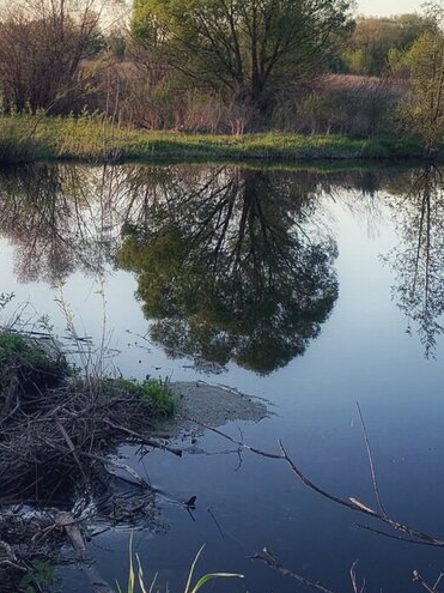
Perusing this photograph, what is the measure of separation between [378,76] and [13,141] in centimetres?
3502

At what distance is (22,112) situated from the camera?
1356 inches

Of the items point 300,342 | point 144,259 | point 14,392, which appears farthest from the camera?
point 144,259

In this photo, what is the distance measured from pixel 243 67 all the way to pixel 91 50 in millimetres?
7090

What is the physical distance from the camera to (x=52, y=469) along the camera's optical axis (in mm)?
6656

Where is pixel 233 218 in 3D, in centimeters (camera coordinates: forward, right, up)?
(2087, 26, 187)

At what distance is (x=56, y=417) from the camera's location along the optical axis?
7101 mm

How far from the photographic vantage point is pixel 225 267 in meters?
15.7

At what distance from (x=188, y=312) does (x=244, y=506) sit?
597 cm

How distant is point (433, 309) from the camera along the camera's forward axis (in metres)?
14.1

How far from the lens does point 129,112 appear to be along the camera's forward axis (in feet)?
123

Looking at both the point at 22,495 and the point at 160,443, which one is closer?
the point at 22,495

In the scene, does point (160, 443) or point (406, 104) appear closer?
point (160, 443)

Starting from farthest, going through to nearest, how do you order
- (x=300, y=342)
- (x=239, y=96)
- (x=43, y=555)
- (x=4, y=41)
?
(x=239, y=96) > (x=4, y=41) > (x=300, y=342) > (x=43, y=555)

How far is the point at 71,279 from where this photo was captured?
45.7ft

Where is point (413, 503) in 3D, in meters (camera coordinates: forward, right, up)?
(7.02, 1.41, -1.53)

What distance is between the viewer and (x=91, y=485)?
668 centimetres

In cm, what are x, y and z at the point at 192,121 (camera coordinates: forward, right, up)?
(3863, -134, 779)

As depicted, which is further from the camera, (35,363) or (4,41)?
(4,41)

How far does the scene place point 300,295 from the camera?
14.4 metres

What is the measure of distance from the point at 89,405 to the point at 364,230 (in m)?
15.0

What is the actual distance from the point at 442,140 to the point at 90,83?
15.1 meters

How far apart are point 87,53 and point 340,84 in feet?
45.4
